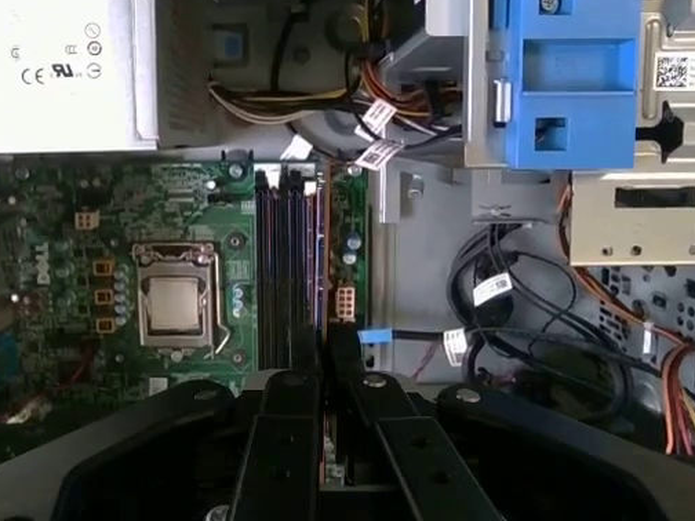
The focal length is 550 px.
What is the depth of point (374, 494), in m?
0.083
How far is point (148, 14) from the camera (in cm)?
18.6
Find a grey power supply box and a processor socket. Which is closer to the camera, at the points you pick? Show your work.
Grey power supply box: at (6, 37), depth ≈ 18.7 cm
Processor socket: at (177, 273), depth ≈ 33.7 cm
Comparison: 18.7 < 33.7
Answer: grey power supply box
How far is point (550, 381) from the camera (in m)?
0.329
